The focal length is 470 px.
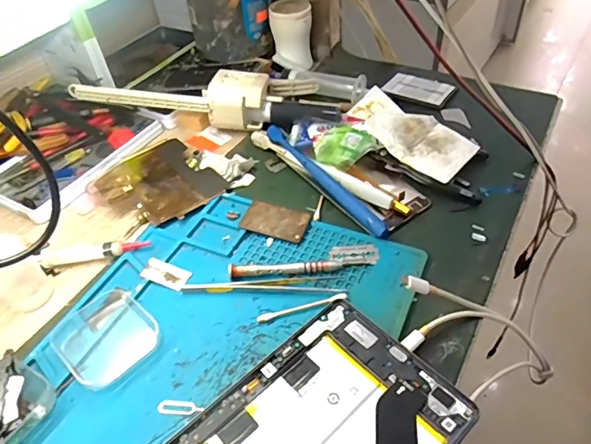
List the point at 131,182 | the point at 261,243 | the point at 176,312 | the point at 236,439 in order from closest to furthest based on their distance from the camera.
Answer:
the point at 236,439 < the point at 176,312 < the point at 261,243 < the point at 131,182

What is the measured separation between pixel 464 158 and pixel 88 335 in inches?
14.69

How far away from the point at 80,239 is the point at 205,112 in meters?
0.192

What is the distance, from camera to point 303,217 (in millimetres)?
439

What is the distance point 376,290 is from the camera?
380 mm

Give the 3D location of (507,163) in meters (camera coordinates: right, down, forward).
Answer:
(0.216, -0.059, 0.472)

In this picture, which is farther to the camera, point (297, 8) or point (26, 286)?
point (297, 8)

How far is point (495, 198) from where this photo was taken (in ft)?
1.440

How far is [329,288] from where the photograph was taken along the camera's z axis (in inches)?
15.04

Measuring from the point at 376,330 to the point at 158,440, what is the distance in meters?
0.164

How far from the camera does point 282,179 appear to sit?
1.608 feet

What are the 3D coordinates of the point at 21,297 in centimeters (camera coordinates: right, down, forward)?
(-22.7, 6.2, 40.3)

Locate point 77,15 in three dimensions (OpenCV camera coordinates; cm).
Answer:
(-23.9, -22.7, 52.9)

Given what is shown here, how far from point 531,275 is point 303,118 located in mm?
351

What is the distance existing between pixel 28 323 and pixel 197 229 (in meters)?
0.154

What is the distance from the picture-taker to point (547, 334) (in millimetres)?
1277

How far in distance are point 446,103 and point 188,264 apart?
13.69 inches

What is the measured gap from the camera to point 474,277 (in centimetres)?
38.4

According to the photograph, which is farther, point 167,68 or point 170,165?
point 167,68

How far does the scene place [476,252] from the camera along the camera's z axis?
1.310 ft

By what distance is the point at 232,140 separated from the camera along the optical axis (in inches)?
21.51

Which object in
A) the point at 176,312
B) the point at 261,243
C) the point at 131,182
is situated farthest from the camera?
the point at 131,182
